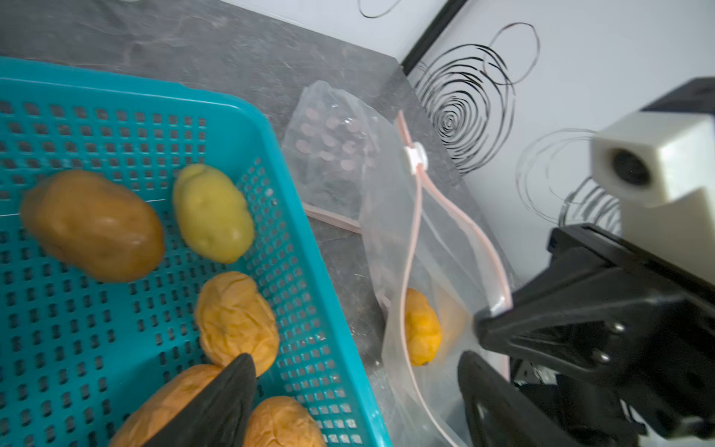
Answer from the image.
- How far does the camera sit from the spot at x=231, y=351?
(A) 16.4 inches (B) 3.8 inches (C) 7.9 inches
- C
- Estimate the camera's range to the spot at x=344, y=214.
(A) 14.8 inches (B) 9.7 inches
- A
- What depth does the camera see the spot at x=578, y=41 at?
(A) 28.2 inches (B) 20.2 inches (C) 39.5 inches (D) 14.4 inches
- B
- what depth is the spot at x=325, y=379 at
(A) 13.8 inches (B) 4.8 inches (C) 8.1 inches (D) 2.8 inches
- C
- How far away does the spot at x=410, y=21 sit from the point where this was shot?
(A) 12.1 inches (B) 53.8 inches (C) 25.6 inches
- C
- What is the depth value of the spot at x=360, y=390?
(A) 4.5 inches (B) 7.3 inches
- B
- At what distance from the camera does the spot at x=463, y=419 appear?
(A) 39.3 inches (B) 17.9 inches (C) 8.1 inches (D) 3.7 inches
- C
